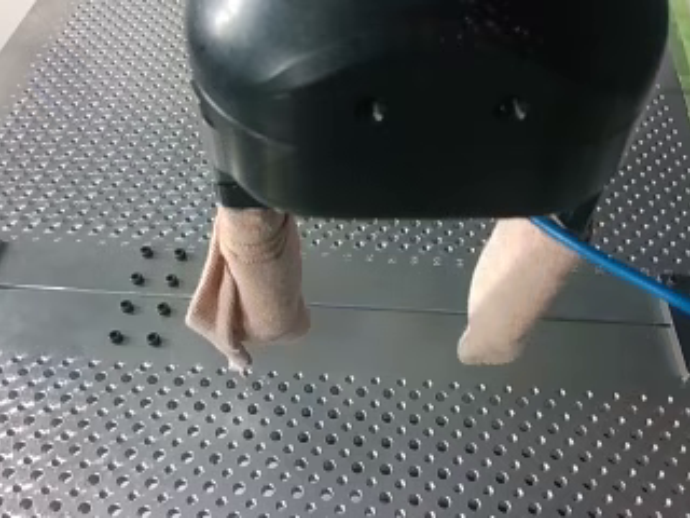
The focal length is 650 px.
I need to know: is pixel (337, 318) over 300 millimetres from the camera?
yes
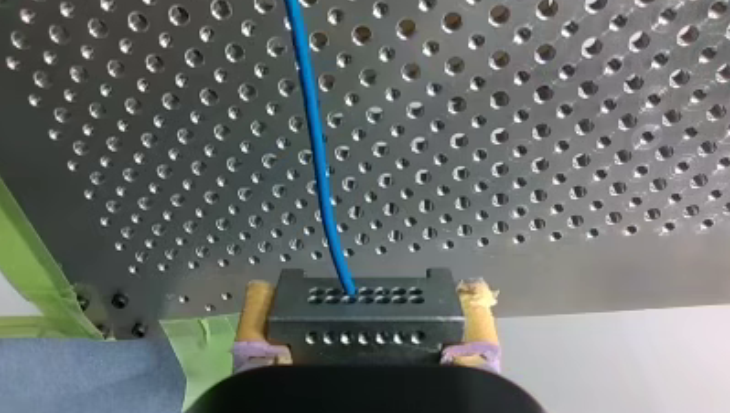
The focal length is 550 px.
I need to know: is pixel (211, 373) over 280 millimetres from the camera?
yes
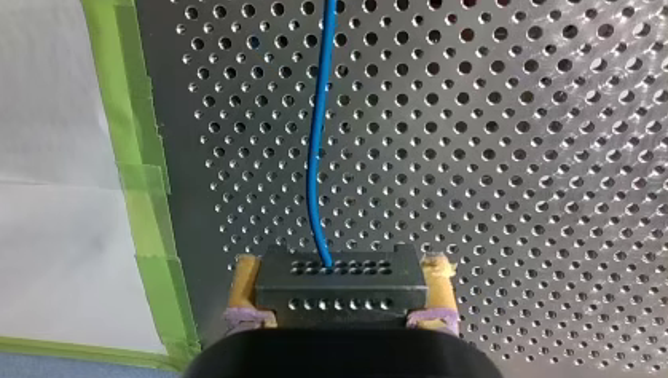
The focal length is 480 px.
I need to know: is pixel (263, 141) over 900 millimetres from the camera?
no
